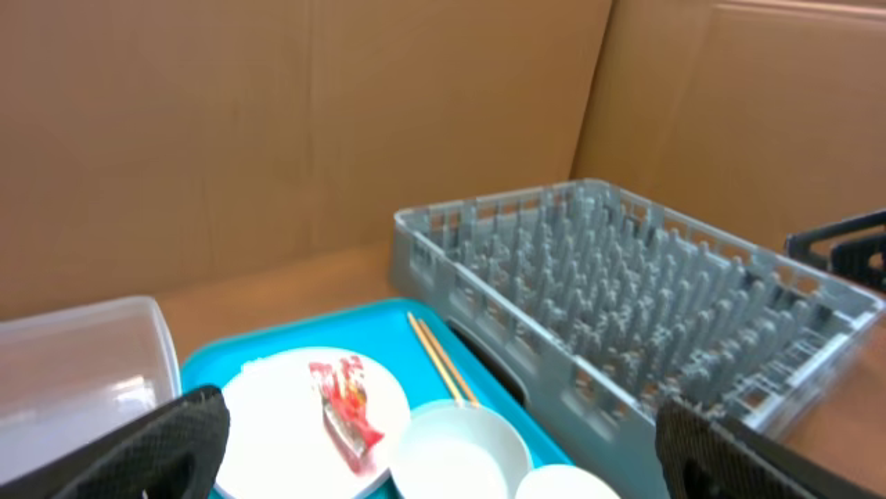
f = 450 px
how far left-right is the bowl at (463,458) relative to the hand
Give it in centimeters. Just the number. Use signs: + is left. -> -1.8
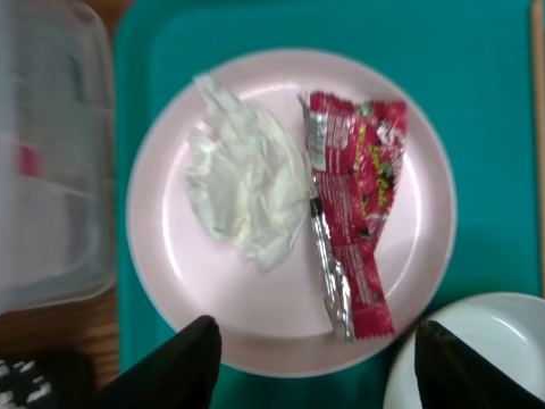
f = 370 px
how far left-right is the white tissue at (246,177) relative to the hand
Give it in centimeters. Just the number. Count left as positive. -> +3.9
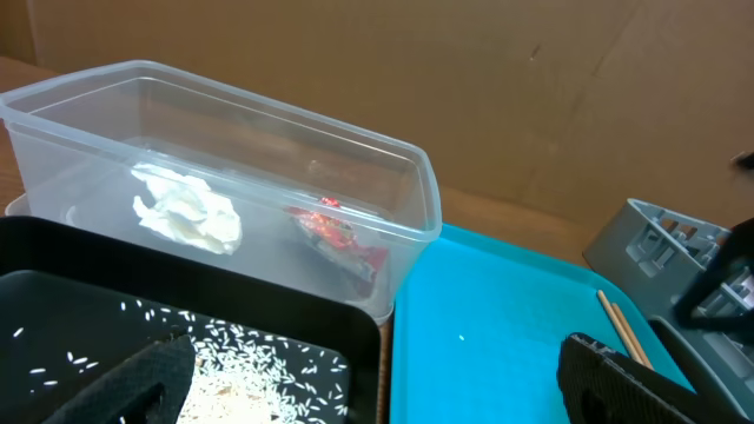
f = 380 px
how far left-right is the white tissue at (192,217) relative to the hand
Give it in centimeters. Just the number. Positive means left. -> +13.3
